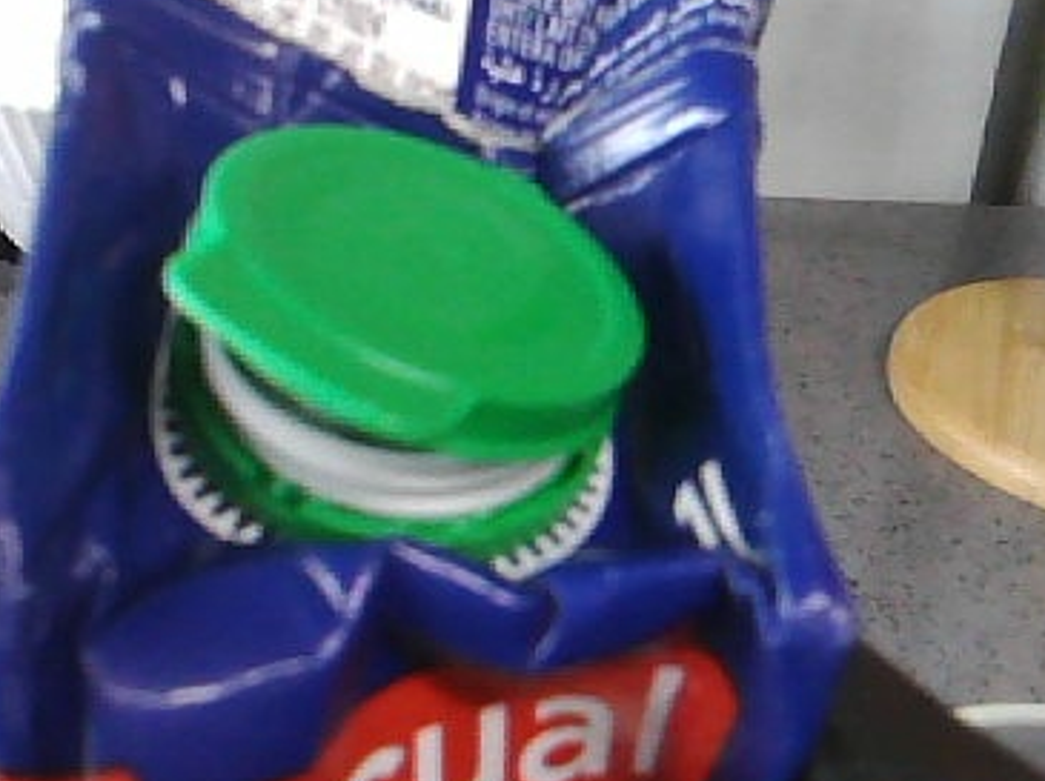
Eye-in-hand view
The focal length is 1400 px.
The photo places the green cap located at [387, 276] at a depth of 79 mm.
A grasp on the green cap located at [387, 276] requires a jaw opening of about 25 mm.
